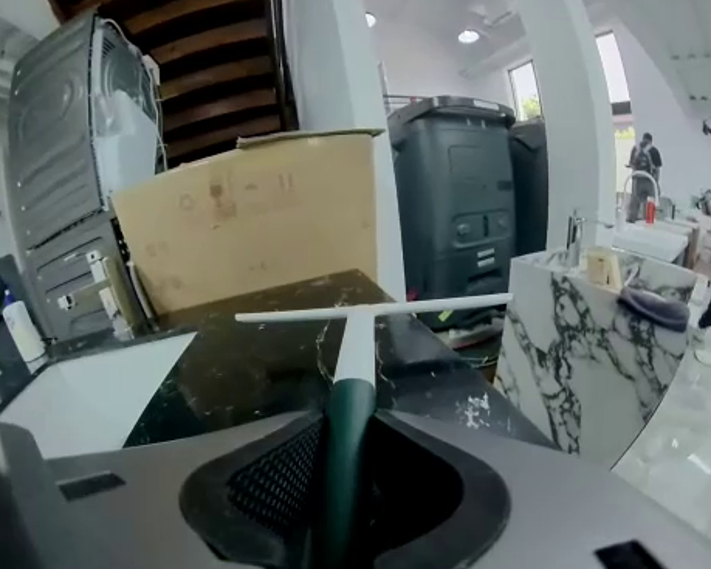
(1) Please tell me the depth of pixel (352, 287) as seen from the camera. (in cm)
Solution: Approximately 40.9cm.
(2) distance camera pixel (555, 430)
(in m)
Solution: Looks like 0.430m.
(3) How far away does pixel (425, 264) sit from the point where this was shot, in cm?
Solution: 92.4cm or so.
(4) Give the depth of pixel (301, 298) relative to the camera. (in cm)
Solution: About 39.2cm from the camera.
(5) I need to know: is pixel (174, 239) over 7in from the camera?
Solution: Yes.
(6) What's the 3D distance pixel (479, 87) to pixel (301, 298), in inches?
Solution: About 183.6in, straight-line.
